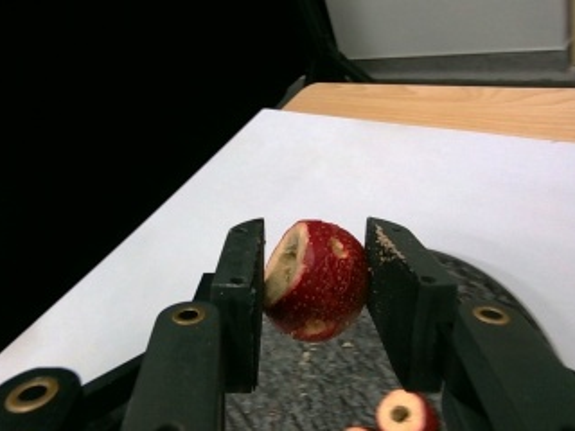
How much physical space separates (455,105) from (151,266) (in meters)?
0.386

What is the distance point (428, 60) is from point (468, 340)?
157.6 centimetres

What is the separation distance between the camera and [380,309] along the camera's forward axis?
88 millimetres

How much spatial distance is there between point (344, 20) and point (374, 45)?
15.2 centimetres

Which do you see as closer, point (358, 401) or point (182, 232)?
point (358, 401)

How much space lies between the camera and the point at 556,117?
1.150 feet

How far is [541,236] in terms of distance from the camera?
0.267 m

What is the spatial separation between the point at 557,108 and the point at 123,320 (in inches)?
18.75

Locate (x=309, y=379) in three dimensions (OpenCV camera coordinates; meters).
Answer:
(0.015, 0.111, 0.264)

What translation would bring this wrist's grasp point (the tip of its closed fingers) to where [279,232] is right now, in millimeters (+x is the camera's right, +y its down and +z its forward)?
(-15, 11, 283)

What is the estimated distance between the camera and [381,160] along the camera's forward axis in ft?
1.299

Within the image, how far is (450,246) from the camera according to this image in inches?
11.57

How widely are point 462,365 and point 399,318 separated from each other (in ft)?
0.057

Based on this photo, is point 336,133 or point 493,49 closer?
point 336,133

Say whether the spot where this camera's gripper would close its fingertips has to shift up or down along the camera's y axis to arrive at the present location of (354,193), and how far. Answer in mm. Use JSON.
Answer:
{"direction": "up", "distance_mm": 28}

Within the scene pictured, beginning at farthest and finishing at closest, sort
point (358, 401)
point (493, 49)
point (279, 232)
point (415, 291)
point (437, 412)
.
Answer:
point (493, 49) > point (279, 232) > point (358, 401) > point (437, 412) > point (415, 291)

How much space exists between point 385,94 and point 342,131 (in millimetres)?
88

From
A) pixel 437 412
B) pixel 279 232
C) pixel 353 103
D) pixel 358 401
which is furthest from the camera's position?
pixel 353 103

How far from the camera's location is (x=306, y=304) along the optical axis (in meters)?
0.088

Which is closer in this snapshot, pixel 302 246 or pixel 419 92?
pixel 302 246

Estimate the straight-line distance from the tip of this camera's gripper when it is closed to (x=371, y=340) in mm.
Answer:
175

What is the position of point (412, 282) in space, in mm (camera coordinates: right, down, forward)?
(23, 13, 73)

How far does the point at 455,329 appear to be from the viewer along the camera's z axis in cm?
6.7

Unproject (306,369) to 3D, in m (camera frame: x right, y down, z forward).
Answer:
(0.013, 0.106, 0.270)

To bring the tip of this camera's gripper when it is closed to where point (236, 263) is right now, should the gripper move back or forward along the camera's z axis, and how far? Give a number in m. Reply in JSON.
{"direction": "back", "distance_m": 0.034}

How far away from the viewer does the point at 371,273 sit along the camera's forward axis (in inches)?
3.71

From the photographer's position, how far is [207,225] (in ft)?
1.509
